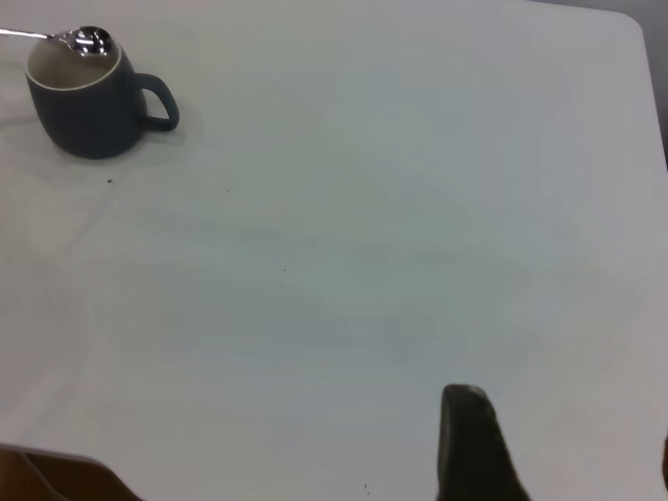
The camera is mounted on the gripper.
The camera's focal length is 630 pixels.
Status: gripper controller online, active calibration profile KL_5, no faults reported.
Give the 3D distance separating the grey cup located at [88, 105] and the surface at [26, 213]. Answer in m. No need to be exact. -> about 0.11 metres
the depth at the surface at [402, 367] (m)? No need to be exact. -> about 0.49 metres
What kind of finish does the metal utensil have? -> Shiny and reflective
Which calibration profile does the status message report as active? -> KL_5
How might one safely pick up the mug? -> Grip the handle and keep it upright
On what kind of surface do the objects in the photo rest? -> A pale, smooth tabletop
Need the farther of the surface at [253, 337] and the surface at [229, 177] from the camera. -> the surface at [229, 177]
